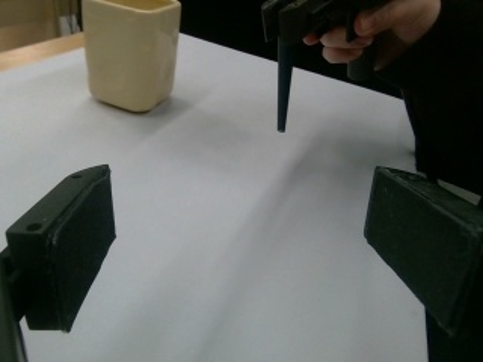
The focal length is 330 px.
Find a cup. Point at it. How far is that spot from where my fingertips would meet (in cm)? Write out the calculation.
Where the fingertips would meet: at (236, 186), depth ~ 11.2 cm
Cup: at (132, 26), depth ~ 31.2 cm
Forward = object depth - fingertip depth = 31.2 - 11.2 = 20.0 cm
Right of the fingertips ~ -8.1 cm
Down from the fingertips ~ -15.0 cm
Total distance = sqrt(forward**2 + right**2 + down**2) = sqrt(20.0**2 + (-8.1)**2 + (-15.0)**2) = 26.3 cm
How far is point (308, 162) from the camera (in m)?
0.35
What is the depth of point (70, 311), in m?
0.07
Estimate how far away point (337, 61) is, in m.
0.30
